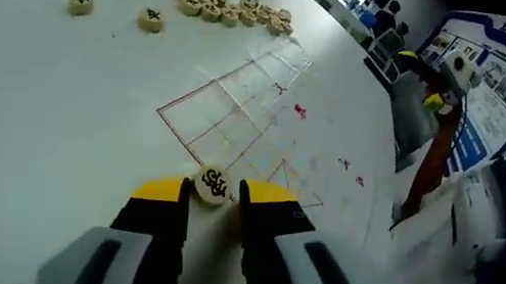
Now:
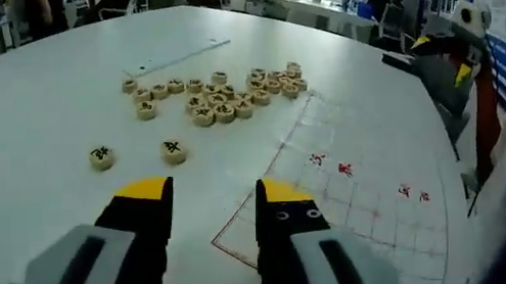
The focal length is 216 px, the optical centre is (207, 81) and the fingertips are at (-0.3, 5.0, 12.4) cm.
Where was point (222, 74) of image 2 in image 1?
out of view
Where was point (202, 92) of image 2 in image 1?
out of view
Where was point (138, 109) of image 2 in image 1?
out of view
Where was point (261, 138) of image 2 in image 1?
[235, 47]
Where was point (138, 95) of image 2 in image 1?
out of view
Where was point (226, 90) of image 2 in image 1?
out of view
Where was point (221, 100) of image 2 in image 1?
[211, 1]
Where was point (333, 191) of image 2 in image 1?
[283, 122]
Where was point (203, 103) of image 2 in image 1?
out of view
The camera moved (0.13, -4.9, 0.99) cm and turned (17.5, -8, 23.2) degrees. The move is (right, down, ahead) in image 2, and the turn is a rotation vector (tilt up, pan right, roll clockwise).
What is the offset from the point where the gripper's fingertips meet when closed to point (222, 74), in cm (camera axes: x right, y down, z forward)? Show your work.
Same point in image 1: out of view, so can't triangulate
Depth ≈ 36.8 cm
Right of the camera = (x - centre x) × depth / focal length = (222 - 207) × 36.8 / 216 = 2.6 cm
Down from the camera = (y - centre y) × depth / focal length = (74 - 81) × 36.8 / 216 = -1.2 cm
Offset = (right, down, depth) - fingertips = (2.6, -1.2, 36.8) - (-0.3, 5.0, 12.4) = (2.9, -6.2, 24.4) cm
Between the fingers? no
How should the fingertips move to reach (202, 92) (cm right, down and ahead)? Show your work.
Same point in image 1: out of view, so can't triangulate
Depth ≈ 31.7 cm
Right of the camera = (x - centre x) × depth / focal length = (202 - 207) × 31.7 / 216 = -0.7 cm
Down from the camera = (y - centre y) × depth / focal length = (92 - 81) × 31.7 / 216 = 1.6 cm
Offset = (right, down, depth) - fingertips = (-0.7, 1.6, 31.7) - (-0.3, 5.0, 12.4) = (-0.4, -3.4, 19.3) cm
Between the fingers? no
